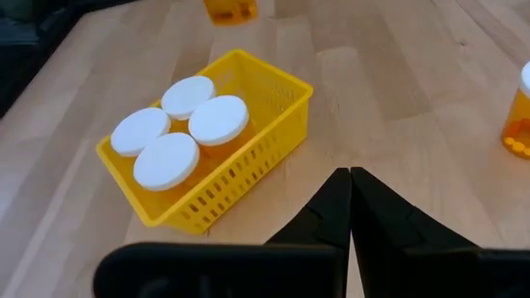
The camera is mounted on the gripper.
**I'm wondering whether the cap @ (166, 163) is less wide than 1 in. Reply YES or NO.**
NO.

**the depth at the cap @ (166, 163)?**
~20 cm.

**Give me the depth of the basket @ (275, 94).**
~29 cm.

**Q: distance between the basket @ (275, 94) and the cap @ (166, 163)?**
~12 cm.

